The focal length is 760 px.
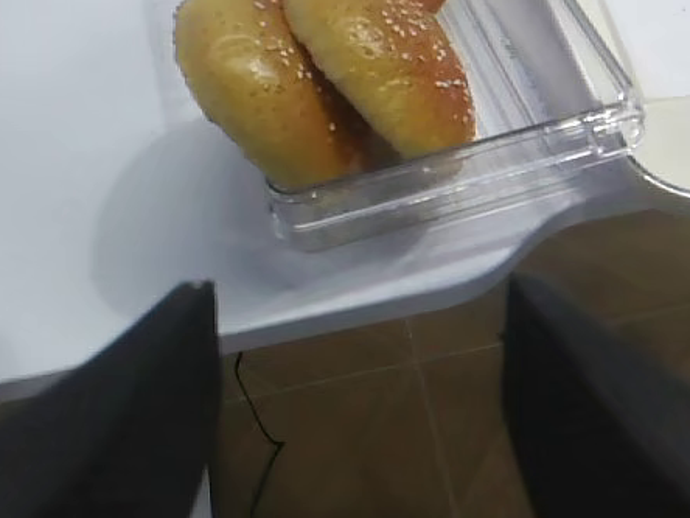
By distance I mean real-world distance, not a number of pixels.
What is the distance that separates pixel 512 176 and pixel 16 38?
24.1 cm

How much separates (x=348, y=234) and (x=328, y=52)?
0.246 ft

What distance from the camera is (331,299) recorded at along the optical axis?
0.282 m

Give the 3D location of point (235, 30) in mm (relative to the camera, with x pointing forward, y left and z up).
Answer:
(228, 34, 70)

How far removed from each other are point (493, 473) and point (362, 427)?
18.3 cm

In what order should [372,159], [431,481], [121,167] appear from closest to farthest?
[372,159] < [121,167] < [431,481]

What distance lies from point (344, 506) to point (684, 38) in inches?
32.95

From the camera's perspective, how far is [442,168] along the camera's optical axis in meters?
0.251

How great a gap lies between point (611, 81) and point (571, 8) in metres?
0.036

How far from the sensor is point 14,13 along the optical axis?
362mm

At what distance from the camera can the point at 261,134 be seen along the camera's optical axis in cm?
23.3

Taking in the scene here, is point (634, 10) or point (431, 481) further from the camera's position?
point (431, 481)

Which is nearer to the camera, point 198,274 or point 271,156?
point 271,156

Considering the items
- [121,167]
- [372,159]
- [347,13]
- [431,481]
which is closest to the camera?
[347,13]

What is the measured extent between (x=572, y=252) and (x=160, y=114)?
925 millimetres

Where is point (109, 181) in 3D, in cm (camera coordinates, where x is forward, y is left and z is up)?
(31.4, 9.7, 3.2)

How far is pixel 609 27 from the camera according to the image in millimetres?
334

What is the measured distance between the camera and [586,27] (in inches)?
11.23

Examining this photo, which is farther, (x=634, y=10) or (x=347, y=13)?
(x=634, y=10)

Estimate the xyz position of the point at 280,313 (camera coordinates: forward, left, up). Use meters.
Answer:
(0.282, 0.024, -0.020)

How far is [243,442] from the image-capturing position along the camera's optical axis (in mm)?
1088

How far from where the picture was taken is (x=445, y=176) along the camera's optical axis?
0.257m

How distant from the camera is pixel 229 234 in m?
0.298
